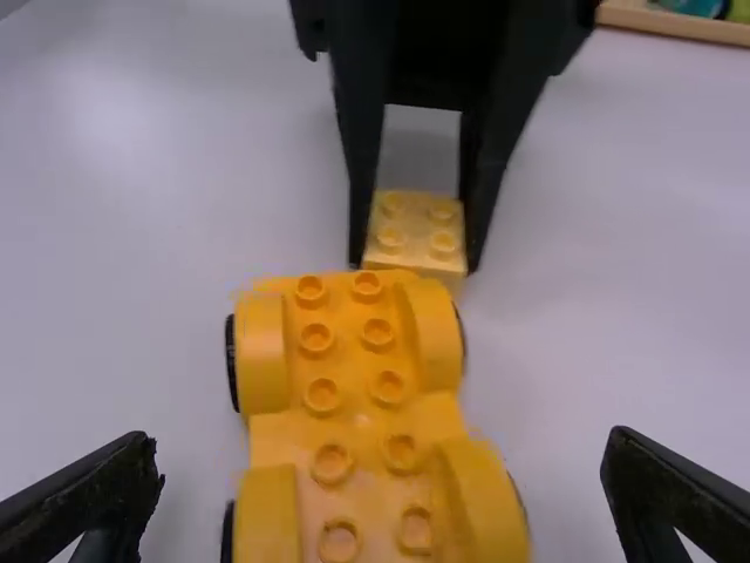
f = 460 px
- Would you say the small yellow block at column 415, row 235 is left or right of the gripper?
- The small yellow block at column 415, row 235? right.
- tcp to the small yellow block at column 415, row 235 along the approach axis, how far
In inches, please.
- Still 2.8 inches.
